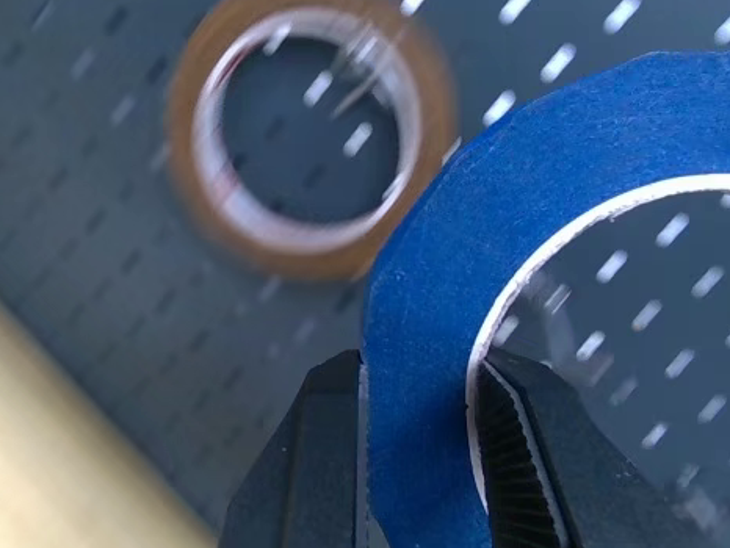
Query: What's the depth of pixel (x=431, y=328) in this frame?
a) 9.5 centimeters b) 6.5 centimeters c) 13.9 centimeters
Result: a
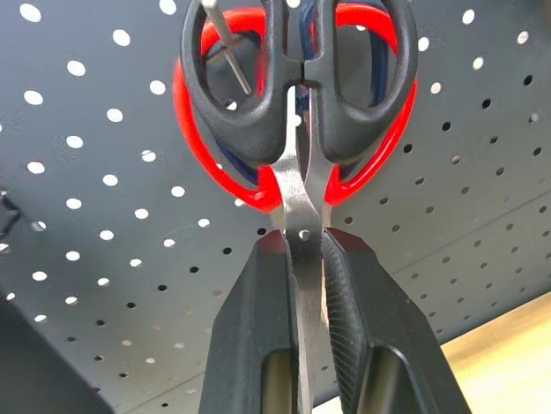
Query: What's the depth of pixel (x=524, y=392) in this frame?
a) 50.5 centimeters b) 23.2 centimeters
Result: b
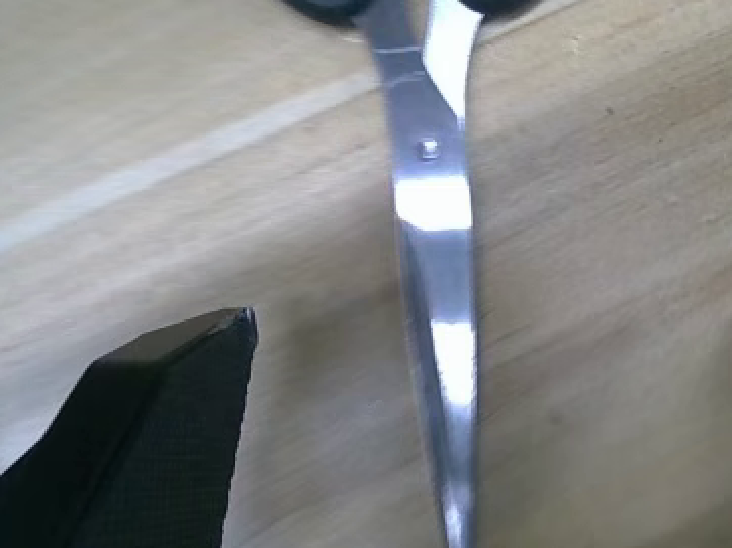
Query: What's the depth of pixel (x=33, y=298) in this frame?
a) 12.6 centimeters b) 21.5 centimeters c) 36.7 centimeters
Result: a
